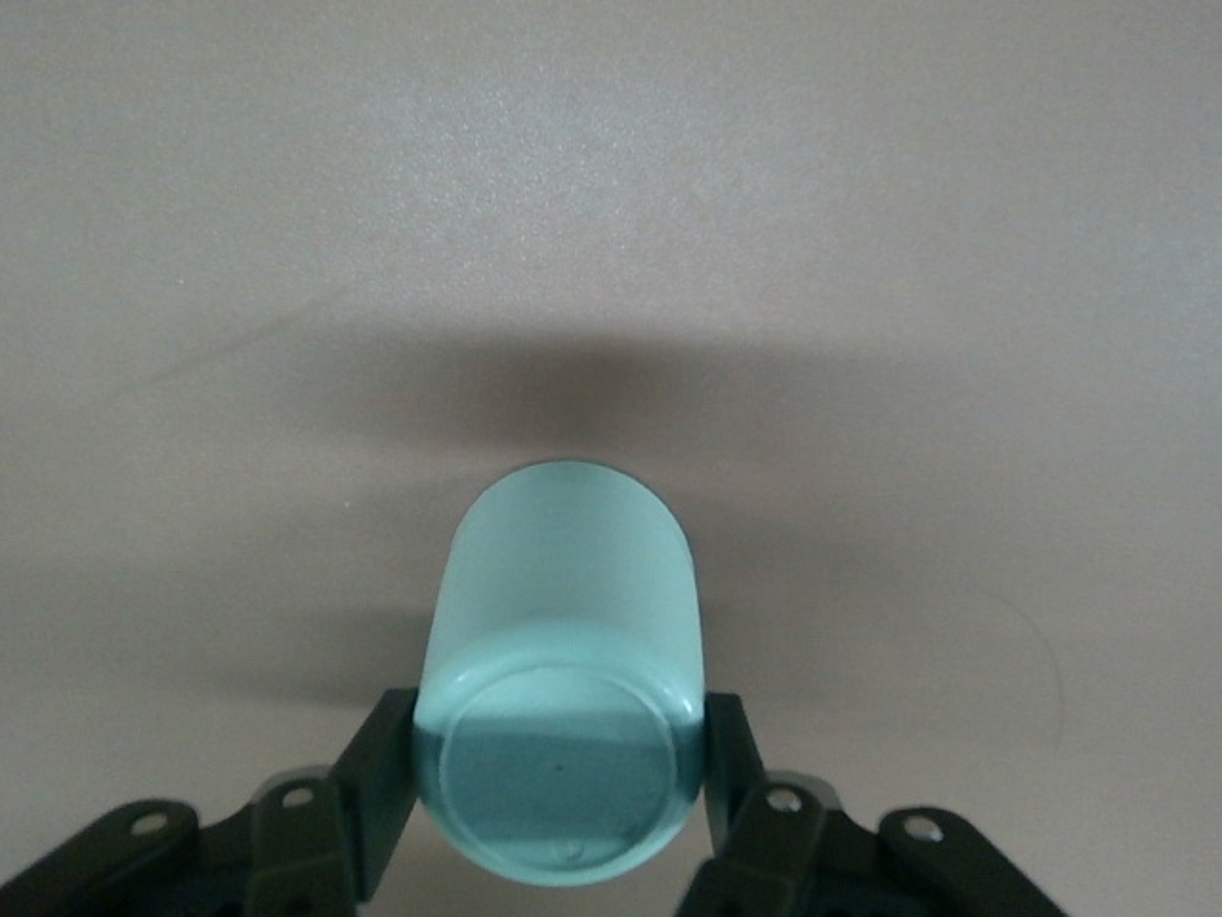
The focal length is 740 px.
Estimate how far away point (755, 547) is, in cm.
21.2
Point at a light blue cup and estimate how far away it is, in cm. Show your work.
Location: (558, 746)
Endpoints: (425, 670), (702, 676)
Size in pixels = √((702 − 425)² + (676 − 670)²) = 277 px
Real size ≈ 5.2 cm
Depth = focal length × real size ÷ size in pixels = 740 × 5.2 ÷ 277 = 13.9 cm
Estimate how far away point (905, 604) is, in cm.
21.8
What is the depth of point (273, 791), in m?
0.115
